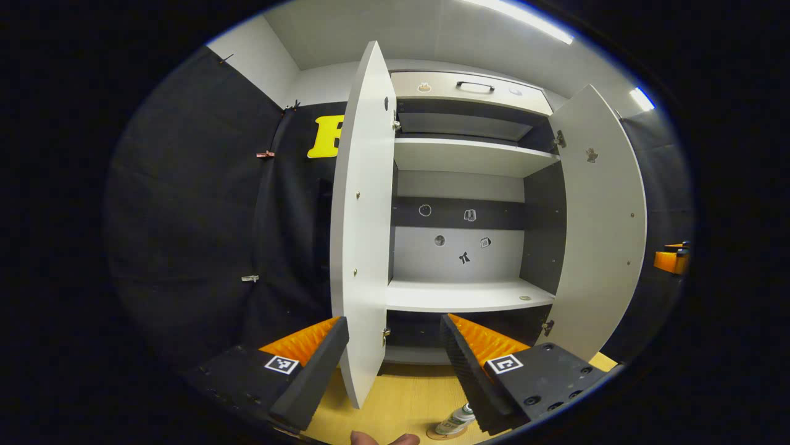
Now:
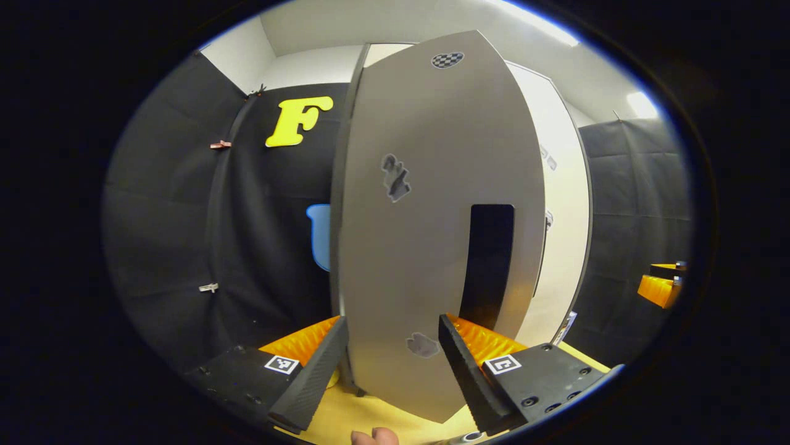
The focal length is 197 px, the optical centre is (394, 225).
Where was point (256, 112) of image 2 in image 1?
[294, 126]
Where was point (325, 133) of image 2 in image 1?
hidden
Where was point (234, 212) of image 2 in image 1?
[276, 214]
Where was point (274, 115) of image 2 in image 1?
[312, 129]
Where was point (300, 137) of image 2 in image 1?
[336, 150]
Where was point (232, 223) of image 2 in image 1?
[274, 224]
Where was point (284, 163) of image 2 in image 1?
[323, 172]
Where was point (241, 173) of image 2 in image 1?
[283, 179]
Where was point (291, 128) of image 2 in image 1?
[328, 142]
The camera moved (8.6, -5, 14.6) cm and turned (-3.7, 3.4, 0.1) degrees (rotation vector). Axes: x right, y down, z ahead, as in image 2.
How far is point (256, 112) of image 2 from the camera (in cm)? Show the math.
Same point in image 1: (294, 126)
Lens distortion: too large to triangulate
Depth by eye ≈ 67.4 cm
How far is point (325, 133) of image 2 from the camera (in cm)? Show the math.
Same point in image 1: hidden, so can't triangulate
Depth by eye ≈ 78.3 cm
